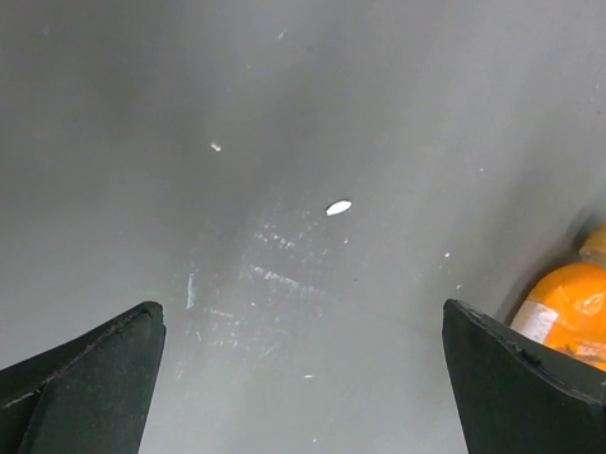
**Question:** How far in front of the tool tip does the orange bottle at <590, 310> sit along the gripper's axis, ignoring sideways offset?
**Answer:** Approx. 5.5 centimeters.

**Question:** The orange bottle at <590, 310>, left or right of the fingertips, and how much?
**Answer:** 14.5 centimeters to the right.

